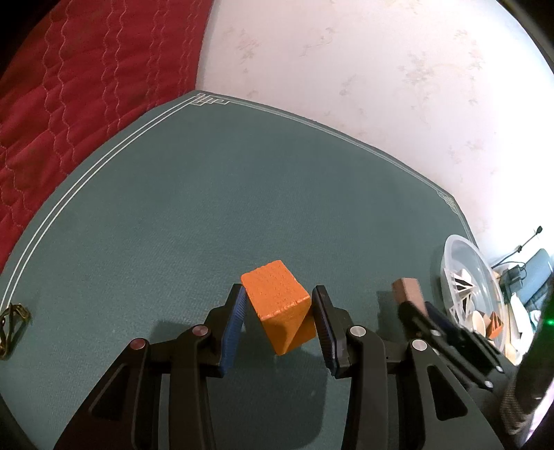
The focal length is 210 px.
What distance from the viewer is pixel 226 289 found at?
16.1 centimetres

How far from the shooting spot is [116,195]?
18.2 centimetres

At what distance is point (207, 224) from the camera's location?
194 millimetres

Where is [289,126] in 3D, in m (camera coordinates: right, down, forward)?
(0.024, -0.206, 0.371)

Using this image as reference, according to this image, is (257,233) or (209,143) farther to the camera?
(209,143)

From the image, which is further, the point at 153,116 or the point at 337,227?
the point at 153,116

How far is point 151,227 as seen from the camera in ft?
0.571

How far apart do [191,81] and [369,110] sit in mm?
424

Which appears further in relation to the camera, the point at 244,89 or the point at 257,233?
the point at 244,89

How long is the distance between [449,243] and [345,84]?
0.394 m

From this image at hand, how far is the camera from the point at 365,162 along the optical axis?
1.218 ft

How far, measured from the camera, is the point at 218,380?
11.7cm

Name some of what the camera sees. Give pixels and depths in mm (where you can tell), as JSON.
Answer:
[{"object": "orange wedge block", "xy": [280, 305], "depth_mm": 101}, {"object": "small brass chain", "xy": [10, 325]}, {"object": "green mat", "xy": [173, 225], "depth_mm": 183}, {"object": "brown block", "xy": [409, 291], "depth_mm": 161}, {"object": "red quilt", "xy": [69, 87]}]

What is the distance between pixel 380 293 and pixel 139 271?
0.229m

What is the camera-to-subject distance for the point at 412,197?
0.353 metres

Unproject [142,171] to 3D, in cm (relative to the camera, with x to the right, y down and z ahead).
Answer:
(-16.1, -7.6, 21.2)

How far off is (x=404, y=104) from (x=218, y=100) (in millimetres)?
425

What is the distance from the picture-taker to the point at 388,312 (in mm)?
187
